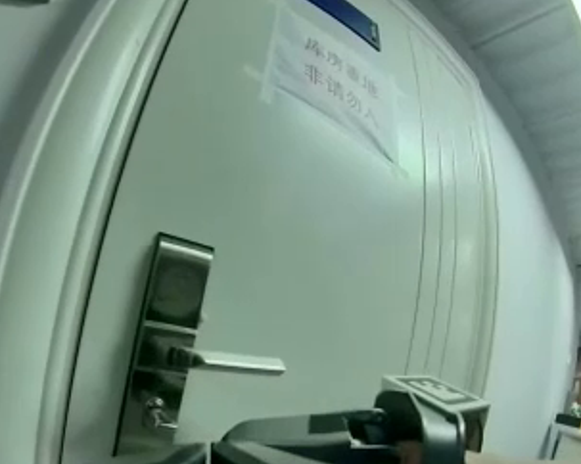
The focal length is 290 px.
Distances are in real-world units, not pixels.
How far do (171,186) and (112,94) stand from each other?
0.435 ft

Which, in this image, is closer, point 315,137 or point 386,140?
point 315,137

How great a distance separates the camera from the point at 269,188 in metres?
0.40

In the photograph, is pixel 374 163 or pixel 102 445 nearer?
pixel 102 445

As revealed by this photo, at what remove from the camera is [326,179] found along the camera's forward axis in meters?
0.47

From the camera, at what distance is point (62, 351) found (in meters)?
0.21

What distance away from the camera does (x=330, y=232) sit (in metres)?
0.45

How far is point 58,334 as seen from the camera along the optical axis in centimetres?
21.1

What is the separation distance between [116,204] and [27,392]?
8.73 inches

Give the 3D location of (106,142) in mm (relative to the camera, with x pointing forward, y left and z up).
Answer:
(284, 195, 110)

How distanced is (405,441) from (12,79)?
0.50 meters

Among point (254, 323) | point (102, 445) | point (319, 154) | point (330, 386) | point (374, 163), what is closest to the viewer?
point (102, 445)

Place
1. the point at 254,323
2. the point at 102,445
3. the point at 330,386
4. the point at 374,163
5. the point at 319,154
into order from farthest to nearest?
the point at 374,163
the point at 319,154
the point at 330,386
the point at 254,323
the point at 102,445

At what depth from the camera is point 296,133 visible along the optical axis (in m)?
0.45

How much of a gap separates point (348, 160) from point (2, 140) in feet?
1.57

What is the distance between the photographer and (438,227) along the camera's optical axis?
2.117 feet

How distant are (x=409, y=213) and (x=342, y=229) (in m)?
0.20

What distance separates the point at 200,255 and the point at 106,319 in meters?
0.13

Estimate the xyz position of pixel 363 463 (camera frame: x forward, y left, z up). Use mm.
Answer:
(139, -51, -130)

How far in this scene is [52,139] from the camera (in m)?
0.24

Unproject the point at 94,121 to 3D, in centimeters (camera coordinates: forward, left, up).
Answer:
(27.5, 20.4, 13.5)

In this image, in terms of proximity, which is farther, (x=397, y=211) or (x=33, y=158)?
(x=397, y=211)

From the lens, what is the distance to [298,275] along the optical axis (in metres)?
0.40
